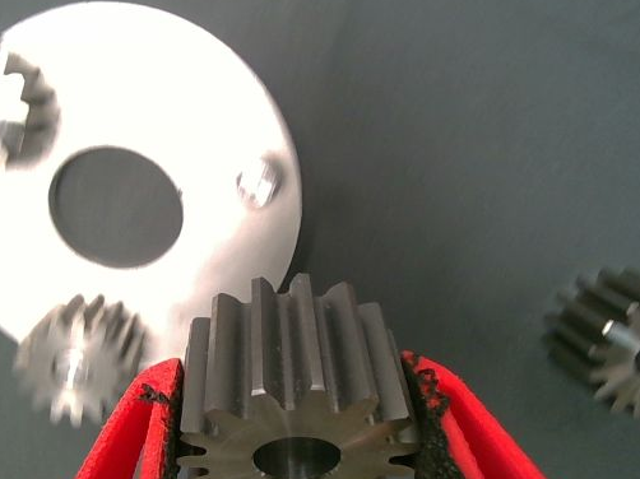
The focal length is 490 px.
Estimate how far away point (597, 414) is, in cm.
22.4
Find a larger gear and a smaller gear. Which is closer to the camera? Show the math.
Larger gear: pixel (298, 418), depth: about 7.7 cm
Smaller gear: pixel (78, 361), depth: about 17.4 cm
Depths: 7.7 < 17.4
Closer: larger gear
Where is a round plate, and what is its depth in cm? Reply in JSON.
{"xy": [145, 84], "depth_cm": 16.9}
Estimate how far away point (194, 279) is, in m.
0.190
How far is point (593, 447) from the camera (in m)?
0.229
